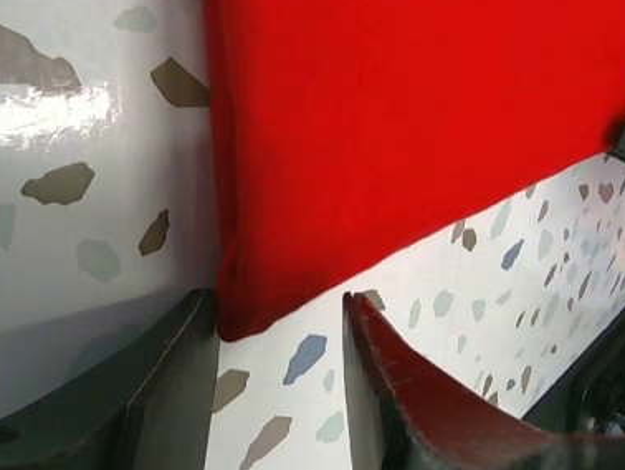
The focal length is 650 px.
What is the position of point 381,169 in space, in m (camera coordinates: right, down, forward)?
(0.018, -0.017, 0.165)

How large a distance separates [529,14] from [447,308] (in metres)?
0.11

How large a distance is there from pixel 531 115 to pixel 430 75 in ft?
0.23

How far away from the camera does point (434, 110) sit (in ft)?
0.57

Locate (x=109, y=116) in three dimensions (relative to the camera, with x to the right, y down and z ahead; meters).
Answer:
(-0.038, -0.022, 0.119)

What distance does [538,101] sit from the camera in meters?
0.22

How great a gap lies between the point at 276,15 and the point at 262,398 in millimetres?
105

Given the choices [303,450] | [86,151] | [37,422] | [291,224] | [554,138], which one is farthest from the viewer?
[554,138]

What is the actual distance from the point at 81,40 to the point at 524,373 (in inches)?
12.24

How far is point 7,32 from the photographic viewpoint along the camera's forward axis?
100 mm

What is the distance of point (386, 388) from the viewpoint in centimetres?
9.1

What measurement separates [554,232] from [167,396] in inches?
10.60

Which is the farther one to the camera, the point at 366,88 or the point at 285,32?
the point at 366,88

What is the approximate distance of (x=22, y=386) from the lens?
0.406ft

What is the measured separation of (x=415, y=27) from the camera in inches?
6.23

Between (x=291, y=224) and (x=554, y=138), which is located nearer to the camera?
(x=291, y=224)

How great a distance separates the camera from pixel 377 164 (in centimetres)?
16.4

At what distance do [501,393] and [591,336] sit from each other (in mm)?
140

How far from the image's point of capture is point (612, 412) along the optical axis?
477mm

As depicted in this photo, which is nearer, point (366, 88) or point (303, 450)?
point (366, 88)

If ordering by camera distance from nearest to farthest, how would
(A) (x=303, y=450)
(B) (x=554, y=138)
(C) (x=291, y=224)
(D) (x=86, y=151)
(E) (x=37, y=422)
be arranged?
(E) (x=37, y=422) → (D) (x=86, y=151) → (C) (x=291, y=224) → (A) (x=303, y=450) → (B) (x=554, y=138)

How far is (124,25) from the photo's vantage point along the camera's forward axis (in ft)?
0.38

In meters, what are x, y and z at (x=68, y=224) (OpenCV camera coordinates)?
(-0.045, -0.002, 0.120)
